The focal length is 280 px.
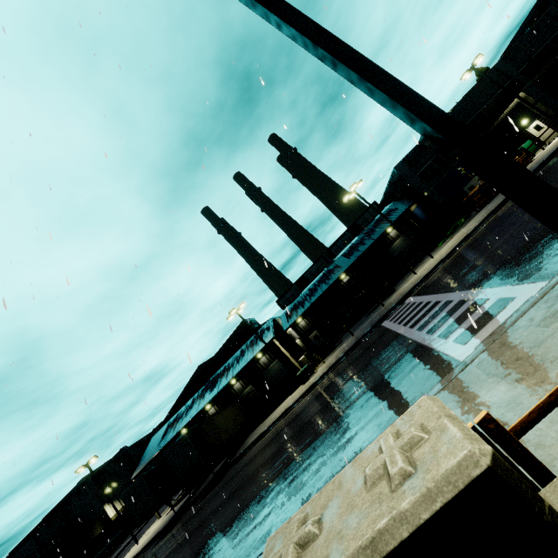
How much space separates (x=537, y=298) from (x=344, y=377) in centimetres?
1150

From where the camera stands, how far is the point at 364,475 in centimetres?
204

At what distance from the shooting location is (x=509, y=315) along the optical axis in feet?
23.0

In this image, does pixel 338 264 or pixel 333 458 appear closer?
pixel 333 458

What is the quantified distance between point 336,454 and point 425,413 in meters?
7.83

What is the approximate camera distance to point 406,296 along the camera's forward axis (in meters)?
21.0

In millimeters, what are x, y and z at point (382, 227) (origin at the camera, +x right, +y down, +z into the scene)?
(13644, -6851, 36844)

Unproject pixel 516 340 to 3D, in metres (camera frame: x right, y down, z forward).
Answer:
(4.61, 1.19, 5.42)

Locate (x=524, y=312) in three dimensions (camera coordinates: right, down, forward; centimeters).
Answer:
(524, 72, 595)

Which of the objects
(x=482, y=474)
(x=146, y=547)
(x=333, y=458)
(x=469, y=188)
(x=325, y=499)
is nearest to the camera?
(x=482, y=474)

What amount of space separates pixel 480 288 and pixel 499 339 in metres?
5.13

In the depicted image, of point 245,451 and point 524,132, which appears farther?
point 524,132

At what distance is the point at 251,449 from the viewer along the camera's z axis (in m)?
21.9

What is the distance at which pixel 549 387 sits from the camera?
12.9 ft

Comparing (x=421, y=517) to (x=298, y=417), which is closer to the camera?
(x=421, y=517)

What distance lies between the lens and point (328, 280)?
38.0 metres

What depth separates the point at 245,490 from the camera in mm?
13539

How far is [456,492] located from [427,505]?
0.16m

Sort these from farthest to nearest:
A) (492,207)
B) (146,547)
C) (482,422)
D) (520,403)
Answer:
(146,547)
(492,207)
(520,403)
(482,422)

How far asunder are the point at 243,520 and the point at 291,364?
26.0 meters

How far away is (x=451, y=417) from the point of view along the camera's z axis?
1.86 m

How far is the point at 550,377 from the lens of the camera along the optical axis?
4.05 m

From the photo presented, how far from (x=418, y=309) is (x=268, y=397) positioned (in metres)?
26.6
